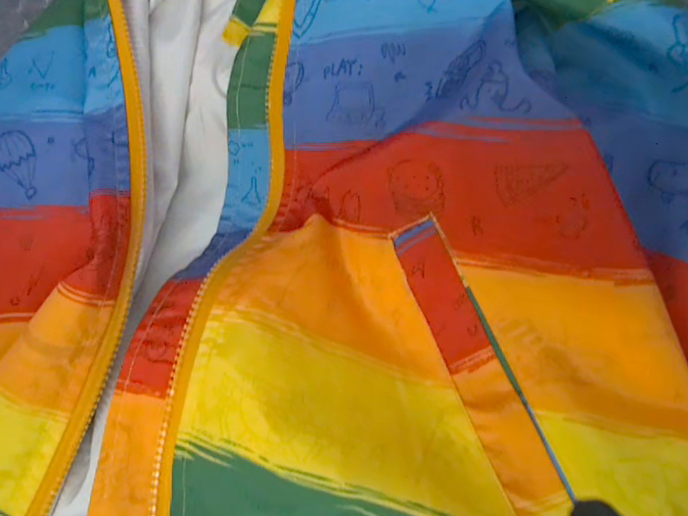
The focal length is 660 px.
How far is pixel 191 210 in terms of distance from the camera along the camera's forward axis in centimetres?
36.8

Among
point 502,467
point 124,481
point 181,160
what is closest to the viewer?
point 502,467

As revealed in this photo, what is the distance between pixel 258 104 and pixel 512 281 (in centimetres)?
15.8

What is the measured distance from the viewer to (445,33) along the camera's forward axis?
300 mm

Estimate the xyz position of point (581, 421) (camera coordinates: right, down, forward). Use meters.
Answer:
(0.090, 0.057, 0.277)

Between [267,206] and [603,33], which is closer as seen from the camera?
[603,33]

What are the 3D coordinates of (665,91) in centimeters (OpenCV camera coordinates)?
(13.6, -6.9, 29.1)

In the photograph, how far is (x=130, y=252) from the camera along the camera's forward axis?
0.320 meters

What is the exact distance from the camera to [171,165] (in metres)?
0.351

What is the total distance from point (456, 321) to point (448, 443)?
0.047 metres

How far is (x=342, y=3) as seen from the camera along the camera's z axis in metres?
0.323

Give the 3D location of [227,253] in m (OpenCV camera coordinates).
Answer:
(-0.060, -0.004, 0.330)

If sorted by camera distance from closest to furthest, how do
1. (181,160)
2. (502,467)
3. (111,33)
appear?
1. (502,467)
2. (111,33)
3. (181,160)

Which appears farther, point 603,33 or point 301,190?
point 301,190

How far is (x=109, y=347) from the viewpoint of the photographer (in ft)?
1.031

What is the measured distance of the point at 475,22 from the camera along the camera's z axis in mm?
292

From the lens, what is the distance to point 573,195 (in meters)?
0.283

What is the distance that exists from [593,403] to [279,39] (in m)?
0.220

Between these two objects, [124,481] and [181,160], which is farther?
[181,160]

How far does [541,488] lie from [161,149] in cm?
23.3

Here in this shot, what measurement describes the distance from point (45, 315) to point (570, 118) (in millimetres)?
247

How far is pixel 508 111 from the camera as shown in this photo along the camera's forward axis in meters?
0.284

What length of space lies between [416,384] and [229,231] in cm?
12.9
